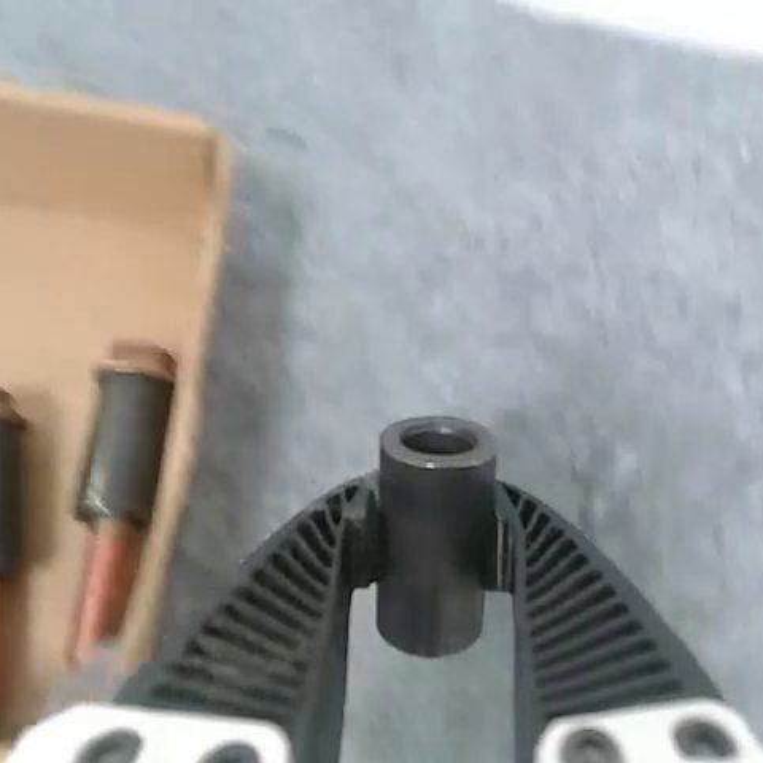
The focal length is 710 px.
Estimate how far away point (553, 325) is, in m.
0.24
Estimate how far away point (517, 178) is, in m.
0.27
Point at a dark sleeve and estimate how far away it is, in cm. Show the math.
Location: (434, 549)
Edges: (436, 417), (439, 657)
Size in pixels = √((439 - 436)² + (657 - 417)²) = 240 px
True size ≈ 3.9 cm
Distance = focal length × true size / size in pixels = 710 × 3.9 / 240 = 11.5 cm
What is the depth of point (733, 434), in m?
0.23
